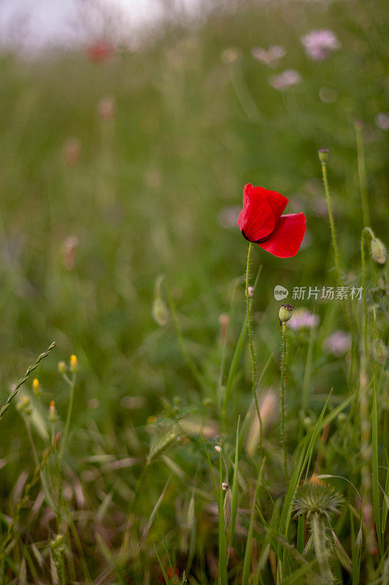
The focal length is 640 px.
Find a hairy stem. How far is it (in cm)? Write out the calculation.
Location: (250, 343)
Opposite edges: (249, 243), (260, 450)
Apparent span = √((260 - 249)² + (450 - 243)²) = 207 px
Real span ≈ 16.4 cm
Distance = focal length × real span / apparent span = 640 × 16.4 / 207 = 50.7 cm
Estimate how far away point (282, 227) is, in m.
0.512
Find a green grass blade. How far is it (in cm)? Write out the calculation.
Location: (376, 472)
Opposite edges: (373, 388), (382, 553)
Apparent span = √((382 - 373)² + (553 - 388)²) = 165 px
Real span ≈ 13.3 cm
Distance = focal length × real span / apparent span = 640 × 13.3 / 165 = 51.6 cm
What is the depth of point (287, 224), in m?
0.511
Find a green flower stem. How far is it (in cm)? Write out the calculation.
Location: (336, 262)
Opposite edges: (321, 161), (349, 385)
Apparent span = √((349 - 321)² + (385 - 161)²) = 226 px
Real span ≈ 19.1 cm
Distance = focal length × real span / apparent span = 640 × 19.1 / 226 = 54.1 cm
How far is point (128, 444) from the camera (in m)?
0.756
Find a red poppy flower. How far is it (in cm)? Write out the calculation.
Location: (271, 222)
Opposite edges: (243, 190), (297, 251)
Apparent span = √((297 - 243)² + (251 - 190)²) = 81 px
Real span ≈ 6.4 cm
Distance = focal length × real span / apparent span = 640 × 6.4 / 81 = 50.6 cm
